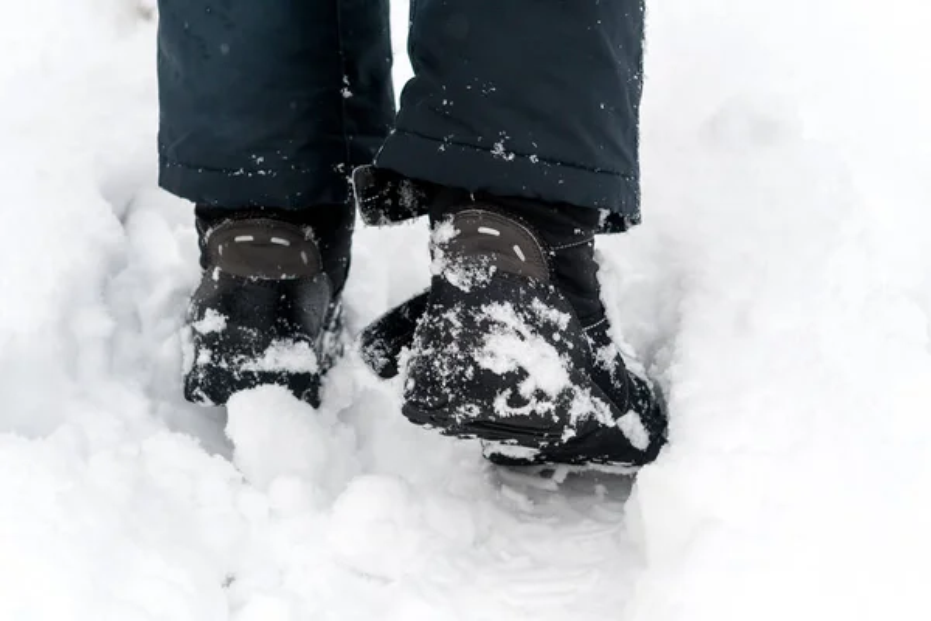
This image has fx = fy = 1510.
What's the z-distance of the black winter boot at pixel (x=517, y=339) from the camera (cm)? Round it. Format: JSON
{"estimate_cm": 91}
